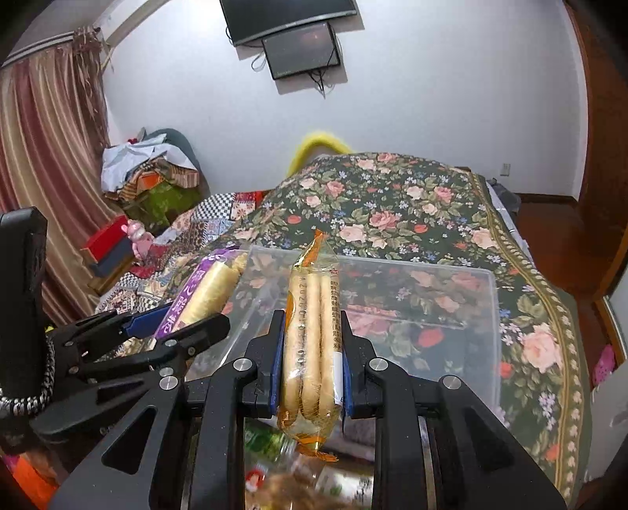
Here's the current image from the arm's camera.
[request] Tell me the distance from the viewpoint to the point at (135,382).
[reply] Somewhere near 0.073 meters.
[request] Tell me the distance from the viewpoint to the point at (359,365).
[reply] Somewhere near 0.078 meters.
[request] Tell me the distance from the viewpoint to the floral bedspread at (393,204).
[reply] Somewhere near 0.500 meters.
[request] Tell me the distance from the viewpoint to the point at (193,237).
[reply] Somewhere near 0.994 meters.
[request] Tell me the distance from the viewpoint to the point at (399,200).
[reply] Somewhere near 0.504 meters.
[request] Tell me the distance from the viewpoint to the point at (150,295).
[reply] Somewhere near 0.641 meters.
